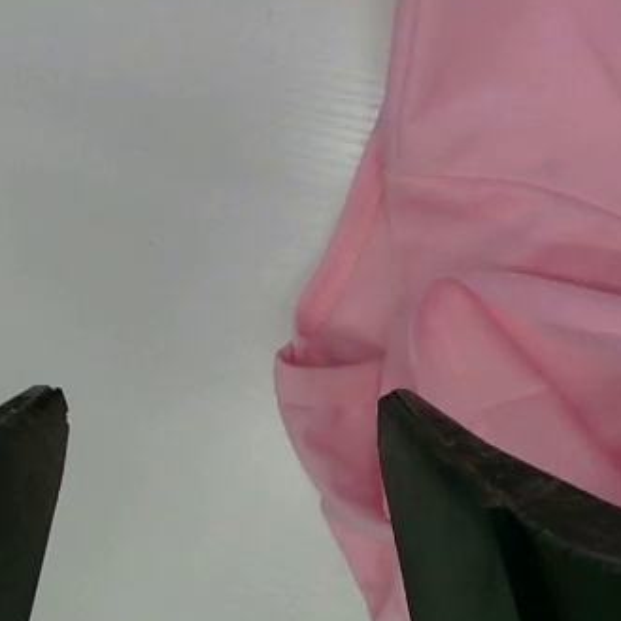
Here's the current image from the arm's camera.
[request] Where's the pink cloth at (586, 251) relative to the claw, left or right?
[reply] Right
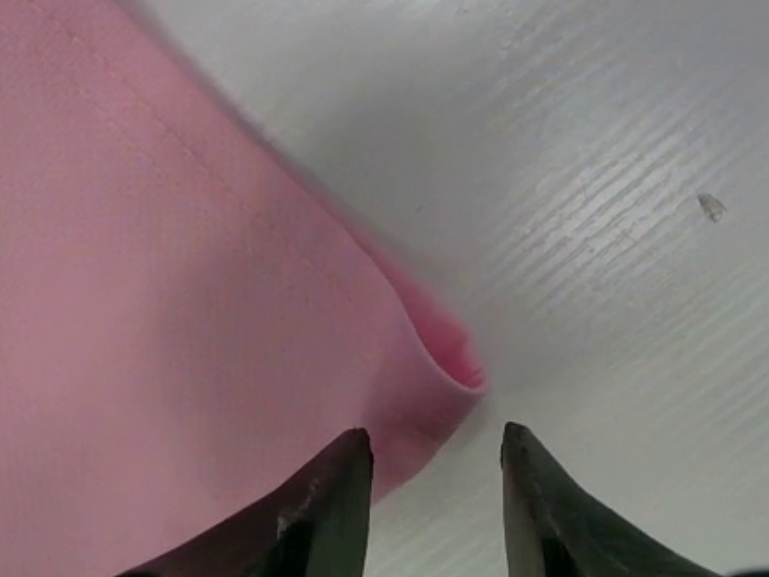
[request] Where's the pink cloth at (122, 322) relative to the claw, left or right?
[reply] Left
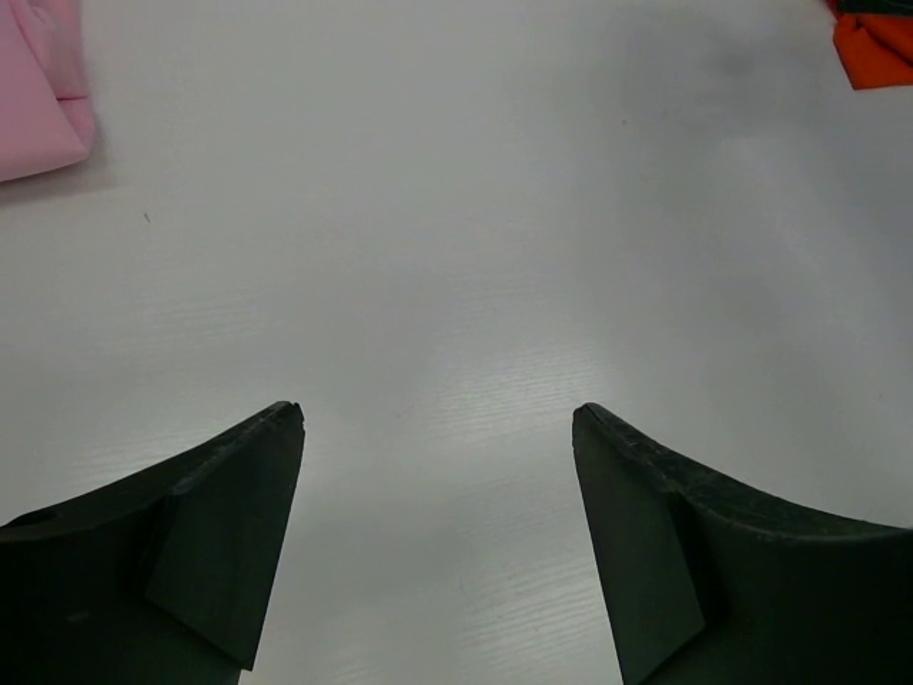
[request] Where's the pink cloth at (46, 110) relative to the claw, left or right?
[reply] Left
